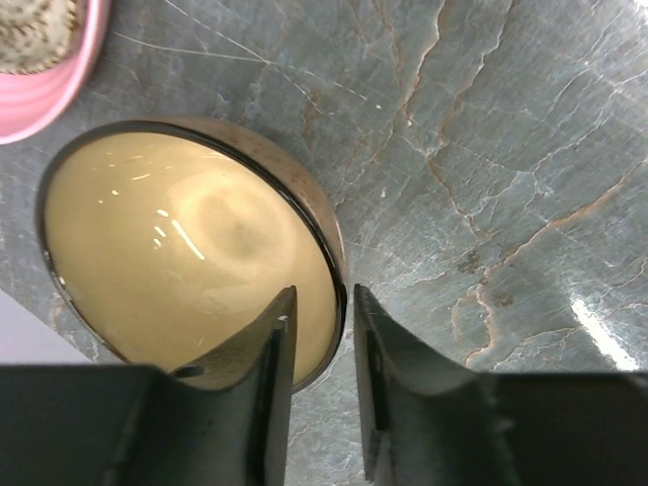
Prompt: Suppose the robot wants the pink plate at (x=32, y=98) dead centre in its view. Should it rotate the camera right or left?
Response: left

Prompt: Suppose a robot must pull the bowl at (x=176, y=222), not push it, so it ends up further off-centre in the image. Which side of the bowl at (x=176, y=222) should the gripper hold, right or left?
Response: left

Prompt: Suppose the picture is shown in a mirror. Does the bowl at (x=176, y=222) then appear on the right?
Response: yes

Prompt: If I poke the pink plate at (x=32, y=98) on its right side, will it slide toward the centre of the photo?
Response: no

